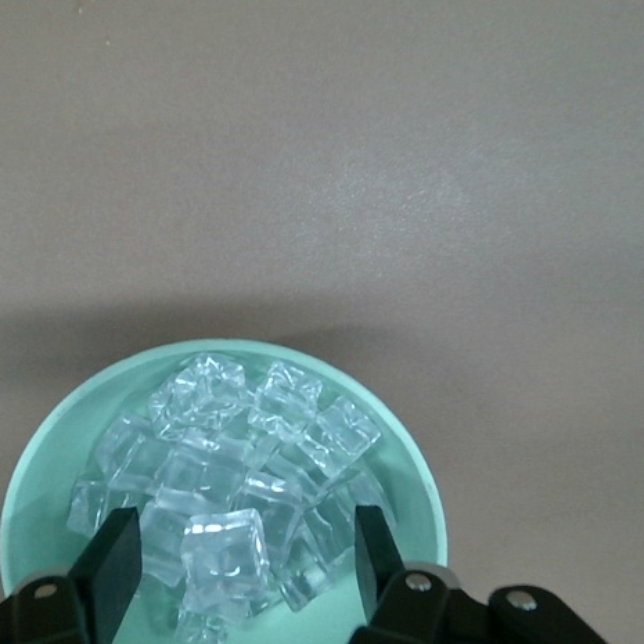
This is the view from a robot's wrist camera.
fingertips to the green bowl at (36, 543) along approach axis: 0.5 cm.
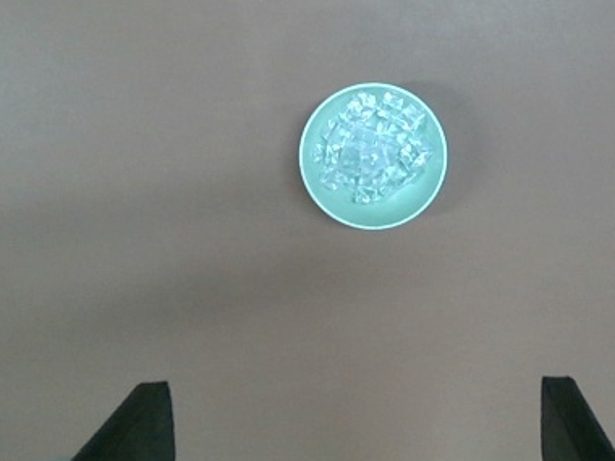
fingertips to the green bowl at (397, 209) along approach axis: 43.1 cm.
